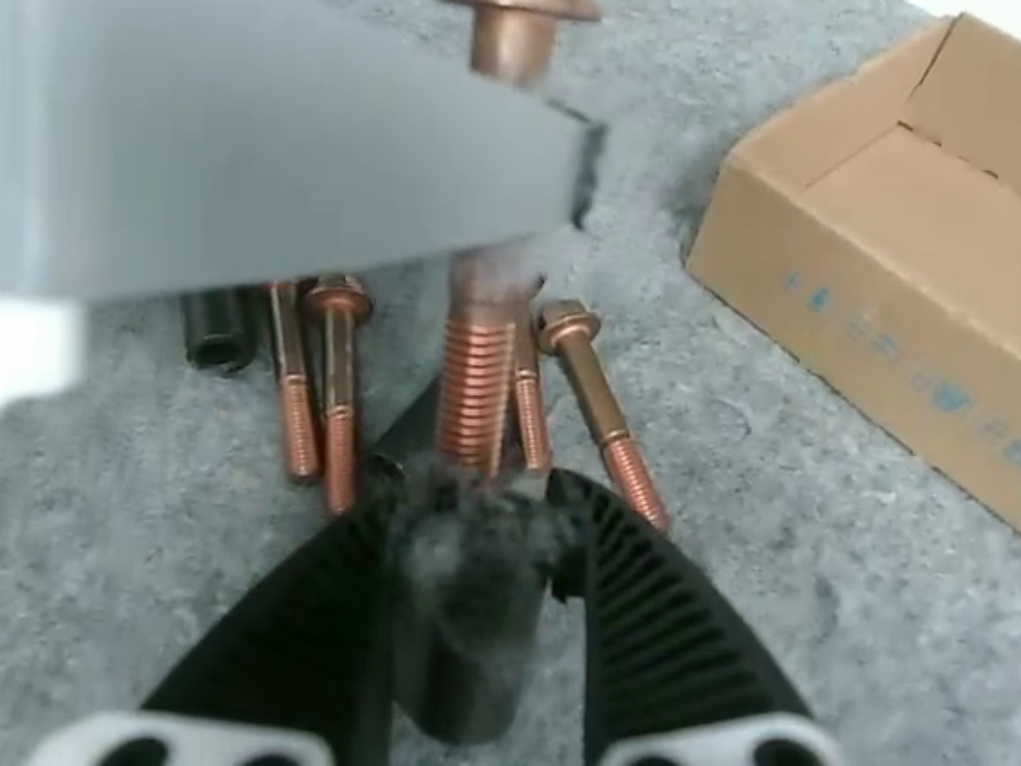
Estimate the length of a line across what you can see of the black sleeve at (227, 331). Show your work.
Real span ≈ 2.1 cm
Opposite edges: (185, 336), (259, 328)
Span in pixels = sqrt((259 - 185)^2 + (336 - 328)^2) = 74 px
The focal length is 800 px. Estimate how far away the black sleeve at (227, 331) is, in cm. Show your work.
Distance from the camera = focal length * real span / span in pixels = 800 * 2.1 / 74 = 22.7 cm
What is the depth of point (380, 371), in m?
0.237
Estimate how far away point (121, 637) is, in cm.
18.3
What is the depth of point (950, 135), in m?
0.335
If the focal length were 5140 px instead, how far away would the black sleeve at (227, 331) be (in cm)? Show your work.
Distance from the camera = focal length * real span / span in pixels = 5140 * 2.1 / 74 = 145.9 cm
